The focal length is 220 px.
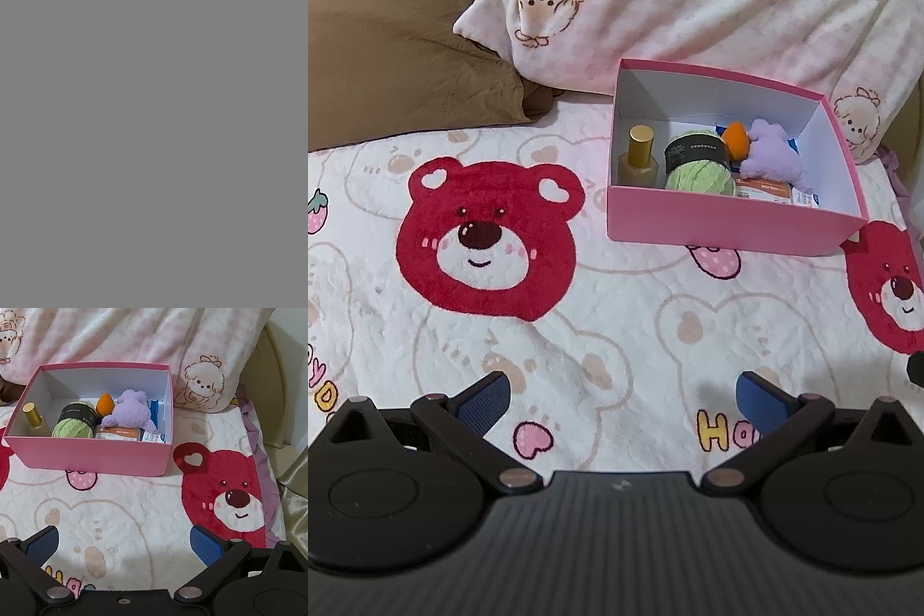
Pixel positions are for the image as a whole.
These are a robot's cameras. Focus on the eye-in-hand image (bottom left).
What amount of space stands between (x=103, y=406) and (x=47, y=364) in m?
0.193

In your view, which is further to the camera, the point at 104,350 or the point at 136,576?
the point at 104,350

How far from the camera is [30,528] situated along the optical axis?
0.343m

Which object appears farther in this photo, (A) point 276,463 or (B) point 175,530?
(A) point 276,463

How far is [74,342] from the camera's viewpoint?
17.21 inches

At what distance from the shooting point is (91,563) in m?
0.324

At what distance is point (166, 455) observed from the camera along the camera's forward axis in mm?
365

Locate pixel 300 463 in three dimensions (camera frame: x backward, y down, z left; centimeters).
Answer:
(-61.5, -0.7, -47.6)

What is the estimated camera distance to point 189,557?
0.347 metres

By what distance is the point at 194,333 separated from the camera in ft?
1.411

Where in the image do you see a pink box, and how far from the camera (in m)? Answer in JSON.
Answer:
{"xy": [93, 456], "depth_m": 0.374}

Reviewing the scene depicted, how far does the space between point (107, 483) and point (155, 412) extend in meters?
0.195

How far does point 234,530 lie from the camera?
14.86 inches

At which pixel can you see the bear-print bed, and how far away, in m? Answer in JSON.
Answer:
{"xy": [127, 510], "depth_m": 0.384}

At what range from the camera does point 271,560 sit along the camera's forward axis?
0.242ft

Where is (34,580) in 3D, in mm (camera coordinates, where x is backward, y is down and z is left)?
(-56, 37, 37)

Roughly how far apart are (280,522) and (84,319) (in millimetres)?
598

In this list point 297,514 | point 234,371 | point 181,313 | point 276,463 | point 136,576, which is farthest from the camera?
point 276,463

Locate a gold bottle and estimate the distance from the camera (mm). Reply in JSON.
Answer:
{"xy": [32, 417], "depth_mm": 373}

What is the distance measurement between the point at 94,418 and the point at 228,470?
0.288 meters
